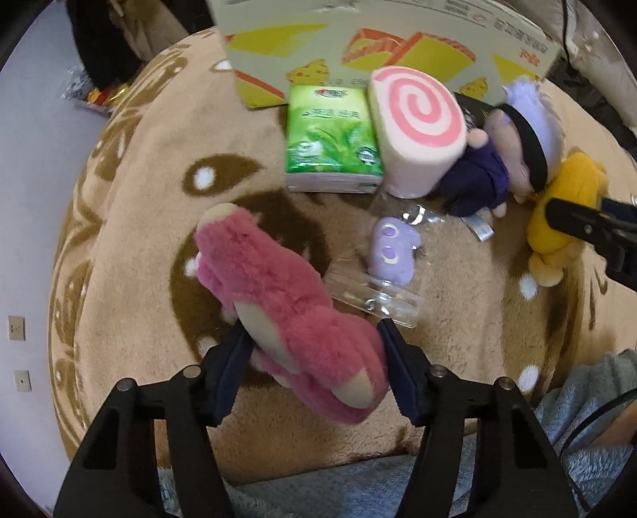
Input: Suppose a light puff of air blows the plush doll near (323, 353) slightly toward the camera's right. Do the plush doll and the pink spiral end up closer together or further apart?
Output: closer together
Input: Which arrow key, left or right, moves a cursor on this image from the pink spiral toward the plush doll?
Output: left
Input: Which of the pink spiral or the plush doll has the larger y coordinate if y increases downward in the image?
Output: the plush doll
